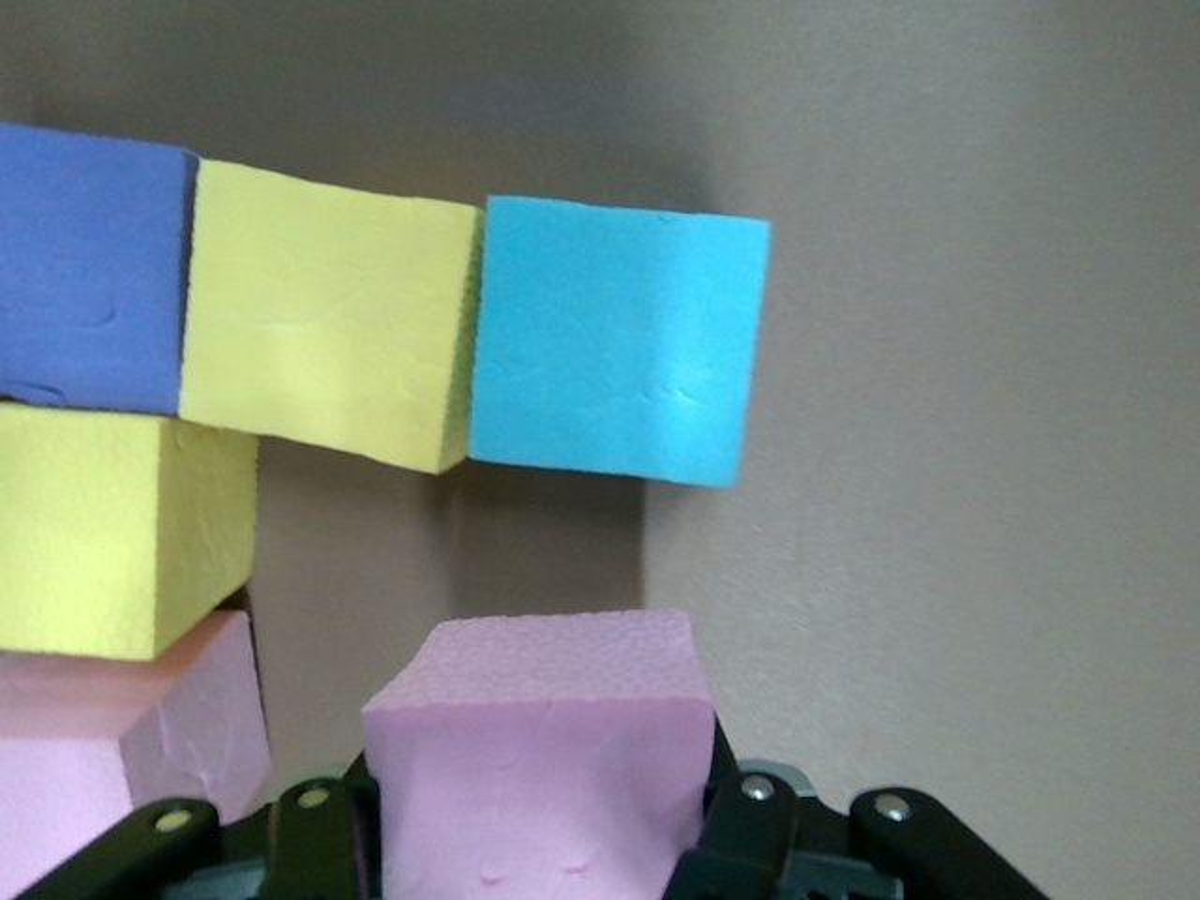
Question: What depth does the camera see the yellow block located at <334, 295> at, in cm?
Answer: approximately 16 cm

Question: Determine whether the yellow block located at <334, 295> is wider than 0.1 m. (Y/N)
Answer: N

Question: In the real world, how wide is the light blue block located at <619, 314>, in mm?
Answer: approximately 58 mm

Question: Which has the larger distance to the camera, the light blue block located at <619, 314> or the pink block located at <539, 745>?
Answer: the light blue block

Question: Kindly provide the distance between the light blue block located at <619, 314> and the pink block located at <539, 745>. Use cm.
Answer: approximately 9 cm

